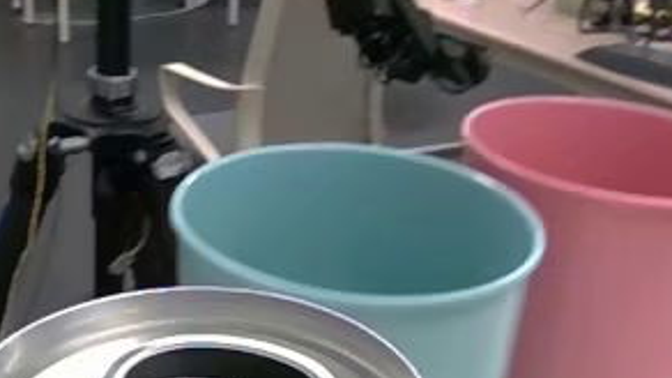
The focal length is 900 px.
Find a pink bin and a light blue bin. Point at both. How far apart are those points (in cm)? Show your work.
Pink bin: at (647, 250), depth ~ 43.2 cm
Light blue bin: at (447, 270), depth ~ 45.7 cm
Difference in the image plane ~ 9.1 cm
Depth difference = 45.7 - 43.2 = 2.5 cm
Straight-line distance = sqrt(difference in the image plane**2 + depth difference**2) = sqrt(9.1**2 + 2.5**2) = 9.4 cm
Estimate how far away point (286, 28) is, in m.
1.915
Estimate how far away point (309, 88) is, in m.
2.001
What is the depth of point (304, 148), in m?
0.475
